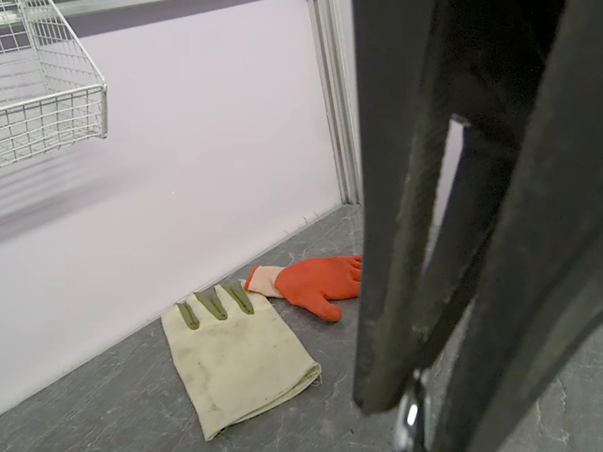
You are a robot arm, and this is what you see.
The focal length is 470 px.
From the camera's point of view, is point (207,102) more than 1600 mm away? (Y/N)

N

Answer this for the image: point (157,211) closer to the camera than point (35,189)? (Y/N)

N

camera to point (322,185) distance pls

about 907 mm

What distance is point (114,283) from the camera at?

about 664 mm

